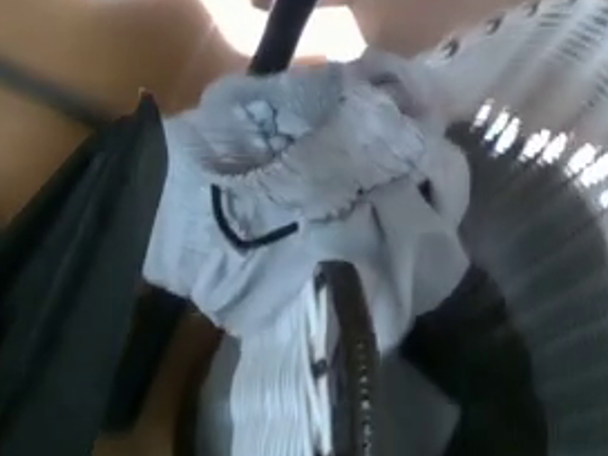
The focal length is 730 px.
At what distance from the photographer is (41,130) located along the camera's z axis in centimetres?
74.1

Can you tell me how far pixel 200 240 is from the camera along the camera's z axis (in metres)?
0.34

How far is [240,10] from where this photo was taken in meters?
0.78

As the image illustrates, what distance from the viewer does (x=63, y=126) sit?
0.74 meters
